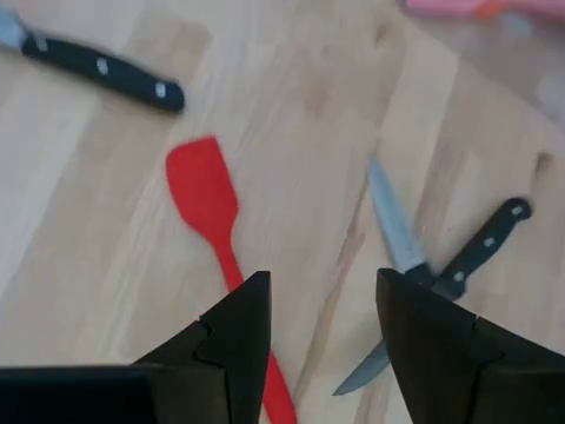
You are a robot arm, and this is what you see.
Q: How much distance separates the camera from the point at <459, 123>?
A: 0.304 meters
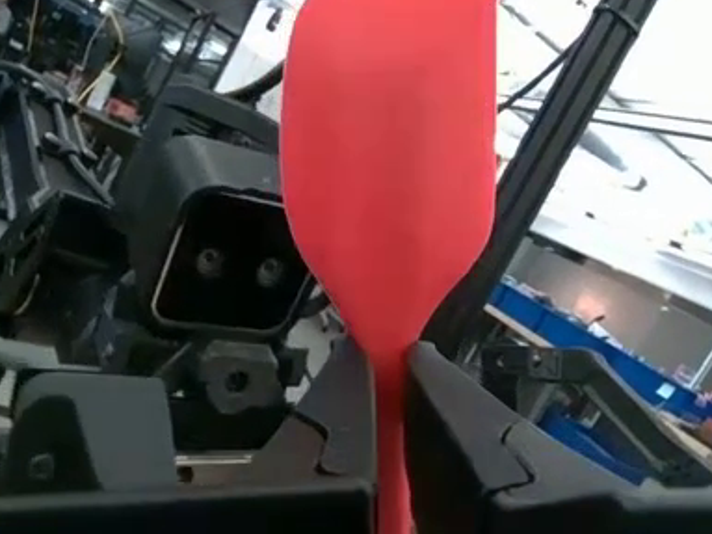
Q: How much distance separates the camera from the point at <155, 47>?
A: 3.489 meters
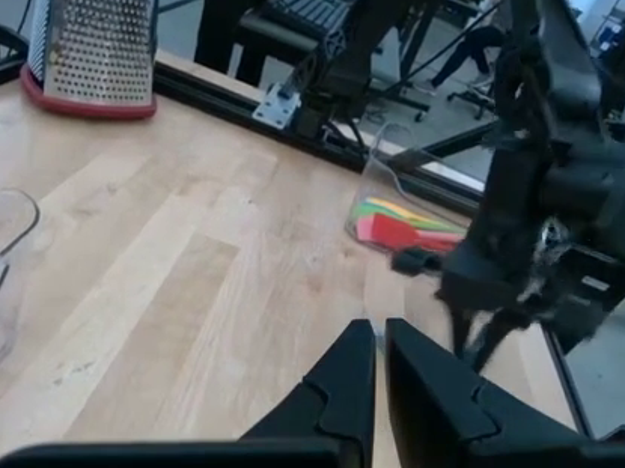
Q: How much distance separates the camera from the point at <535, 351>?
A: 0.536 meters
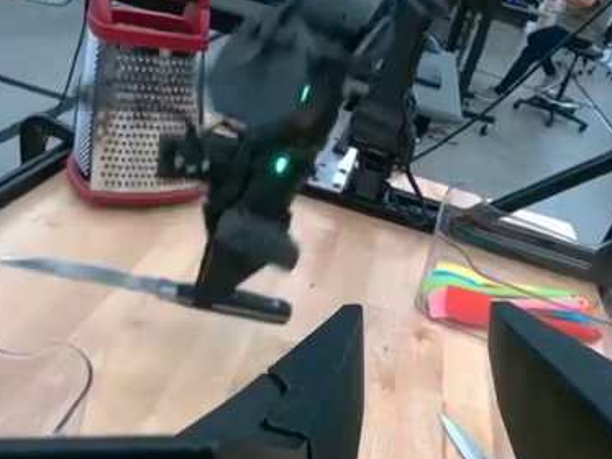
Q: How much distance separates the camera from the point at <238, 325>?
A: 0.519 meters
